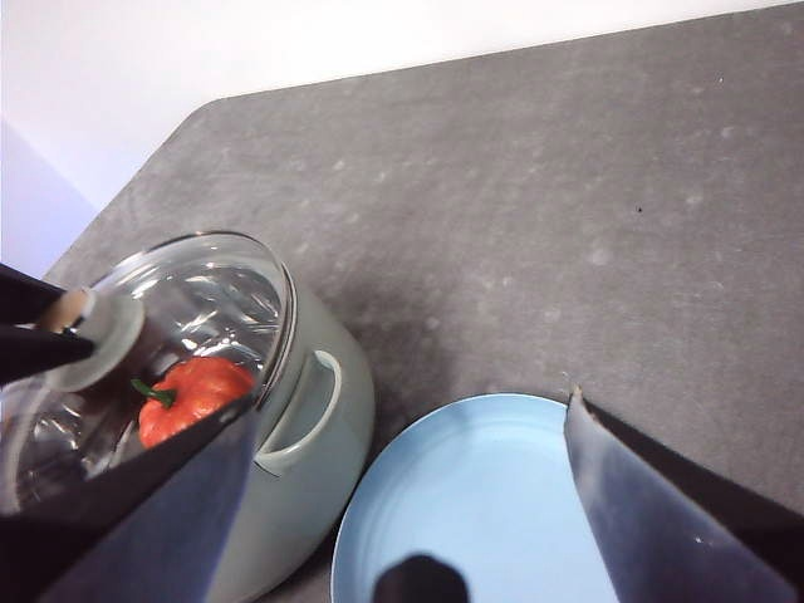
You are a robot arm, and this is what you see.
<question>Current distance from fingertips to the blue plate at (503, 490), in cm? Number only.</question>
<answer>25.8</answer>
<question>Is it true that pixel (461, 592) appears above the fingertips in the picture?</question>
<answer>no</answer>
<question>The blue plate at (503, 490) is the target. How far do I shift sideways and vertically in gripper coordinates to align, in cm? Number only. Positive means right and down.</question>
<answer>(5.9, 17.5)</answer>
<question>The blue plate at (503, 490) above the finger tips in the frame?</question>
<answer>no</answer>
